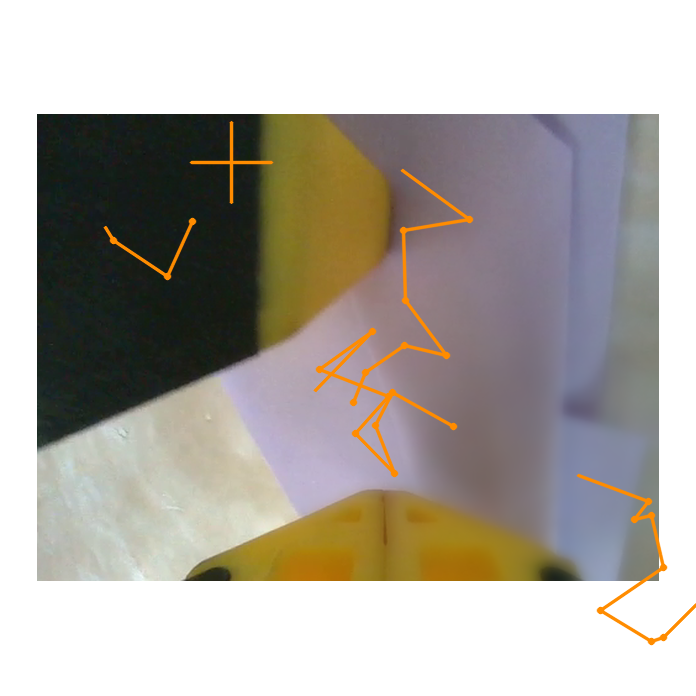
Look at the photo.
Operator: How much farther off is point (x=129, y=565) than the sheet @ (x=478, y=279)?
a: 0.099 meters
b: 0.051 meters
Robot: a
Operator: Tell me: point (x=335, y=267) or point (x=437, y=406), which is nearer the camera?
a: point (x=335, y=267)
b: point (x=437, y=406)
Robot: a
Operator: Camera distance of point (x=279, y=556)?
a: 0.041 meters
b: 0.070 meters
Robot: b
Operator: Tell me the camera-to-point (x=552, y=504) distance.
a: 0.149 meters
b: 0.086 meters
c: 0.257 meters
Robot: b
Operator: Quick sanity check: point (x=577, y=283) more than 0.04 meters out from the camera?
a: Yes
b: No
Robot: a
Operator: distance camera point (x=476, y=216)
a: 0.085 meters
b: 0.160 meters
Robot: a
